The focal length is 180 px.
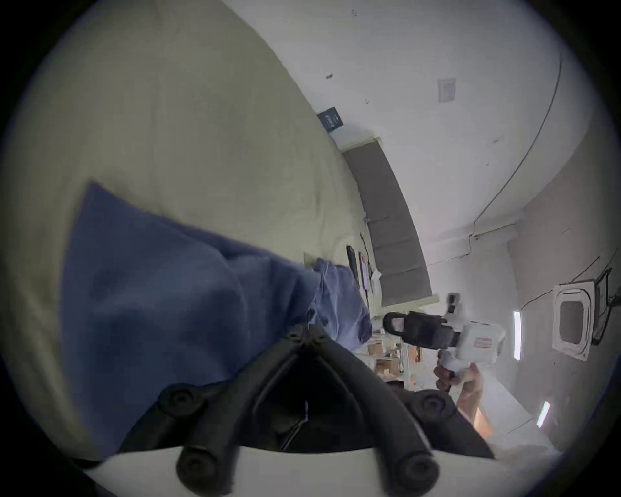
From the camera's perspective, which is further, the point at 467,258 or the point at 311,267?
the point at 467,258

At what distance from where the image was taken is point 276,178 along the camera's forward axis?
9.82 inches

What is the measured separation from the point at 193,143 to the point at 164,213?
0.07m

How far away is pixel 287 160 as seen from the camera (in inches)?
11.72

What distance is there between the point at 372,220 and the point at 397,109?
858 mm

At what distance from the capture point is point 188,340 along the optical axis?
0.08 meters

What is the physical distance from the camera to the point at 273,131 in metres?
0.27

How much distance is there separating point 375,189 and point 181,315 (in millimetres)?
1166

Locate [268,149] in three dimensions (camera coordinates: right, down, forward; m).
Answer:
(-0.064, -0.152, 0.246)

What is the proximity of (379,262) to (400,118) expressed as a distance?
108.6 centimetres

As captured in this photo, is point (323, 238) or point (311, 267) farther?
point (323, 238)

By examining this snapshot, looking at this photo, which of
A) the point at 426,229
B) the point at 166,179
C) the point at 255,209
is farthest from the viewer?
the point at 426,229

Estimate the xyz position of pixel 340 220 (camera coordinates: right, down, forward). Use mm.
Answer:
(91, -91, 562)

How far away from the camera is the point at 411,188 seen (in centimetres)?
190.6

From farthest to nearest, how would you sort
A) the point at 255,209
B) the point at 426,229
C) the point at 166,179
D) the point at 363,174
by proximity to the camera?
the point at 426,229, the point at 363,174, the point at 255,209, the point at 166,179

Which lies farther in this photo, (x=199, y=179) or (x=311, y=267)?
(x=311, y=267)

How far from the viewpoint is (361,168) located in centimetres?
114.2

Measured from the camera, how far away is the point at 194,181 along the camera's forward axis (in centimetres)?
12.0

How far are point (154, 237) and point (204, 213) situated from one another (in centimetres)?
5.0

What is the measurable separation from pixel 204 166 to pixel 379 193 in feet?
3.56

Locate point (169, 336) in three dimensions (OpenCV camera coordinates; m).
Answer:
(-0.078, 0.048, 0.074)

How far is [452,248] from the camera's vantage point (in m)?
3.27

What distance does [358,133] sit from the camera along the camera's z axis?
1178 mm
